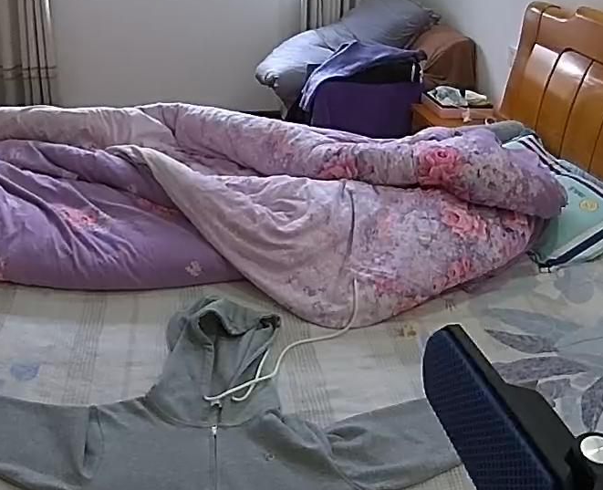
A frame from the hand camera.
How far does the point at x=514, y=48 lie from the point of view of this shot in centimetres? 236.0 cm.
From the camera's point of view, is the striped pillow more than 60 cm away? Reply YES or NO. YES.
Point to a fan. I can't tell, because I don't see any fan.
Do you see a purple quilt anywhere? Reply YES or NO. YES.
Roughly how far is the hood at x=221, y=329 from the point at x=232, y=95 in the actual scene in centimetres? 265.2 cm.
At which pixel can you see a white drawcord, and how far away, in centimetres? x=246, y=386, 101.2 cm
